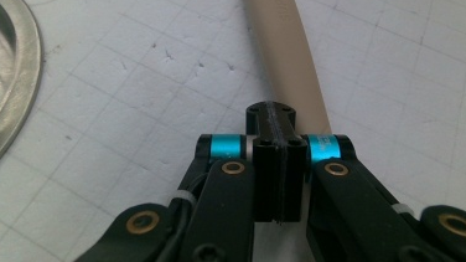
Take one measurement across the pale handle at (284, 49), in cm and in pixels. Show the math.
Actual size ~ 1.8 cm
Edge pixels: (263, 56), (306, 42)
Size in the image = sqrt((306 - 263)**2 + (56 - 42)**2) = 45 px
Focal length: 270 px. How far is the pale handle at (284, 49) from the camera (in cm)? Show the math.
Depth = focal length * actual size / size in the image = 270 * 1.8 / 45 = 10.8 cm
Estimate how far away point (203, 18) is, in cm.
13.8
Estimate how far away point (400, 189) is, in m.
0.11
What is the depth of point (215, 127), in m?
0.12
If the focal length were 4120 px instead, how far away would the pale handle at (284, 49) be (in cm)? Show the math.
Depth = focal length * actual size / size in the image = 4120 * 1.8 / 45 = 164.8 cm
